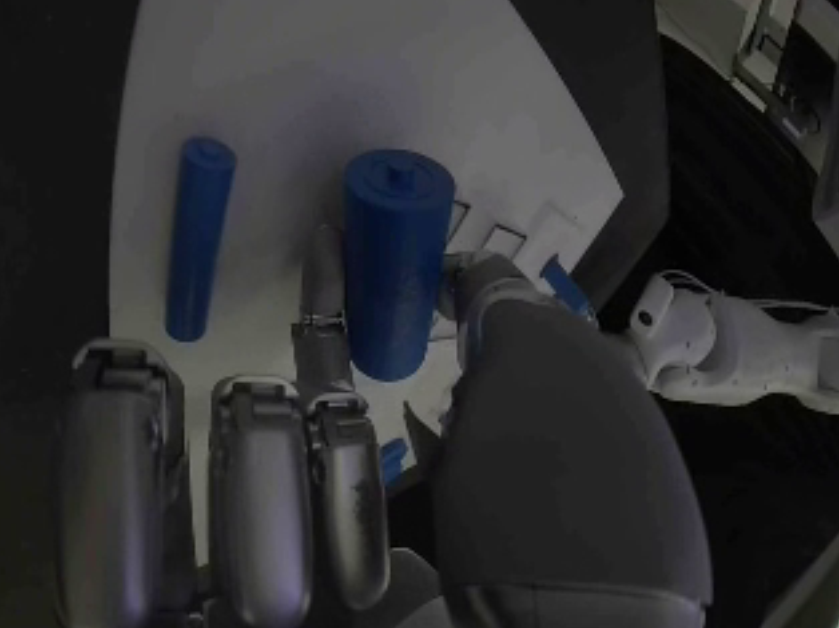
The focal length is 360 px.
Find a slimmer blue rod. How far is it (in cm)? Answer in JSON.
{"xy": [199, 236], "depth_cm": 8.4}
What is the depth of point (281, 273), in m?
0.131
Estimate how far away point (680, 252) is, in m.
0.954
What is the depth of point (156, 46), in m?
0.061
